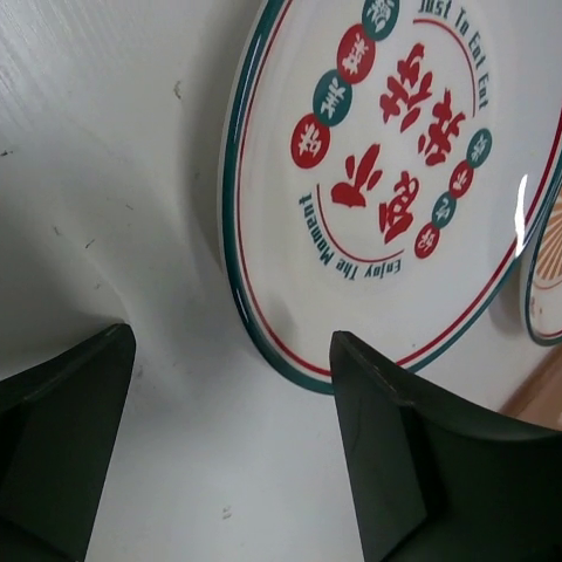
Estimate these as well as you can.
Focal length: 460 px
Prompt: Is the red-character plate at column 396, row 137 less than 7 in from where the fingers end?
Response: yes

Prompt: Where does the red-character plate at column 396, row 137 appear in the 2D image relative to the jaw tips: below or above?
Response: above

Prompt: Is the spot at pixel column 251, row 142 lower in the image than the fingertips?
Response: no

